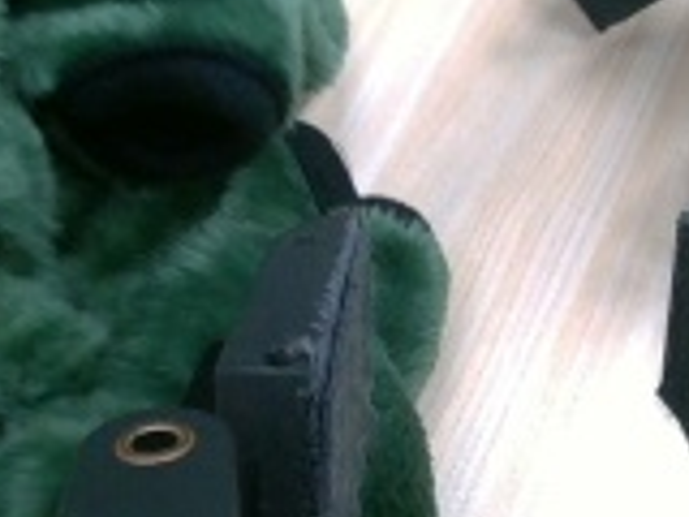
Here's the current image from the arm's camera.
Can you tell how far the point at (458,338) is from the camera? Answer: 202 millimetres
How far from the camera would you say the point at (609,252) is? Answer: 219 millimetres
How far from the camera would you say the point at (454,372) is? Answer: 198 millimetres
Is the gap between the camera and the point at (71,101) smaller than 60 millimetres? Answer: nope
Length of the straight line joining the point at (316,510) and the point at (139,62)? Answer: 81 millimetres
